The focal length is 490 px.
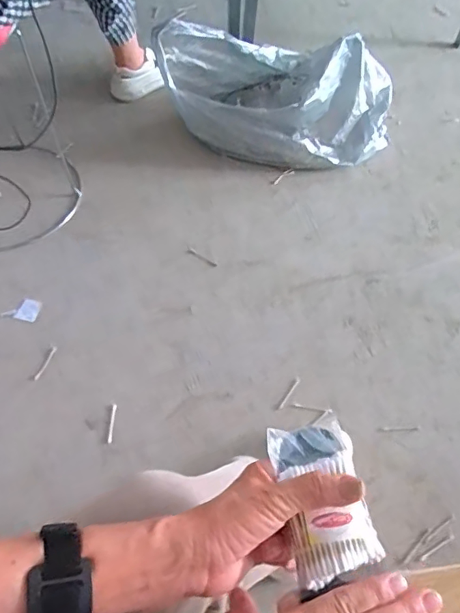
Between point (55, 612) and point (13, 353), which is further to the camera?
point (13, 353)

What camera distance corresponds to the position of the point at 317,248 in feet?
3.722

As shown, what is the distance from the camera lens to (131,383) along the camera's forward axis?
94.6 cm

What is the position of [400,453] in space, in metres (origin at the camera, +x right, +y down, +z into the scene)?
(0.314, 0.271, 0.900)

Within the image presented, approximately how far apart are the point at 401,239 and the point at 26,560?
1.070 meters

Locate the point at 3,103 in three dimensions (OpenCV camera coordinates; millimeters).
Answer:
(-630, -565, 1361)

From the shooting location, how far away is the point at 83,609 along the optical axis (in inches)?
11.36

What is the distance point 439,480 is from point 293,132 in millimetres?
820

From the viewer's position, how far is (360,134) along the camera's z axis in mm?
1239

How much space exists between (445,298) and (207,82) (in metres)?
0.789

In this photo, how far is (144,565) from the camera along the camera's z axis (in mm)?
304

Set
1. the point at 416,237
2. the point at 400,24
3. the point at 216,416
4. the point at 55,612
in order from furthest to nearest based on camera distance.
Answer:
the point at 400,24, the point at 416,237, the point at 216,416, the point at 55,612

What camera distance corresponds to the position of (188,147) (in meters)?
1.273

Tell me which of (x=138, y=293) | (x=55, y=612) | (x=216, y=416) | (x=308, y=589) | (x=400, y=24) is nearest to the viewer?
(x=55, y=612)

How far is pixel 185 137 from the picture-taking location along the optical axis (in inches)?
50.70

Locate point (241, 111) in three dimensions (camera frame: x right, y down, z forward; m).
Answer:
(0.028, -0.454, 1.140)

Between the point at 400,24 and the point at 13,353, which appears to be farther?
the point at 400,24

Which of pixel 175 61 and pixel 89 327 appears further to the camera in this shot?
pixel 175 61

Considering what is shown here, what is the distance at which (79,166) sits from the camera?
50.57 inches

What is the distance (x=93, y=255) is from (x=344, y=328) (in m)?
0.572

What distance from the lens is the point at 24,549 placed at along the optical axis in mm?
286

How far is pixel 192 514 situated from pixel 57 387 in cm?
68.2

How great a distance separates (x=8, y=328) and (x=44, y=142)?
1.772ft
